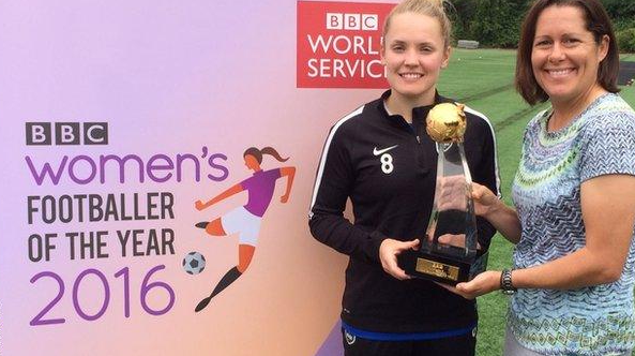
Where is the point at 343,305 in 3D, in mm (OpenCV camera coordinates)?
(68, 336, 1764)

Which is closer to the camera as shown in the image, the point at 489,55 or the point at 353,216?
the point at 353,216

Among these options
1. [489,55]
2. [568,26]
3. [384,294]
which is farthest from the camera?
[489,55]

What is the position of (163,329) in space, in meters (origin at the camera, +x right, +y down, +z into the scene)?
(-0.45, 0.45, 1.96)

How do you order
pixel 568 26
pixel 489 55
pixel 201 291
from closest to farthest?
pixel 568 26
pixel 201 291
pixel 489 55

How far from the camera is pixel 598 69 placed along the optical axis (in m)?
1.45

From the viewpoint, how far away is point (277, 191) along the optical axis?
1989 mm

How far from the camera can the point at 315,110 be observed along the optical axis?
1.99m

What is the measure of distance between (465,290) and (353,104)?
76 centimetres

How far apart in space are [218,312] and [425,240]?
0.77 m

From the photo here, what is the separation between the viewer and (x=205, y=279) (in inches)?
77.4

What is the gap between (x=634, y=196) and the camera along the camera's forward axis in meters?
1.32

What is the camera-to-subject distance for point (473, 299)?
1710 mm

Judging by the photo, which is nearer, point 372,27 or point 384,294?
point 384,294

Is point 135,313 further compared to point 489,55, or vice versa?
point 489,55

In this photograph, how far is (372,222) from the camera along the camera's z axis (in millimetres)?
1664

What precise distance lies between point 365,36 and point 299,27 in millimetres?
213

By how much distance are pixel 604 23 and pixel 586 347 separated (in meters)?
0.70

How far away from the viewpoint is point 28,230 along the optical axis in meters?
1.79

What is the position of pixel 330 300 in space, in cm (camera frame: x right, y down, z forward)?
(4, 39, 211)

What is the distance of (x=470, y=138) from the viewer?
5.53ft

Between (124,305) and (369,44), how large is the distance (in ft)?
3.45

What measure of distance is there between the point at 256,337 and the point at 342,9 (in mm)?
1026
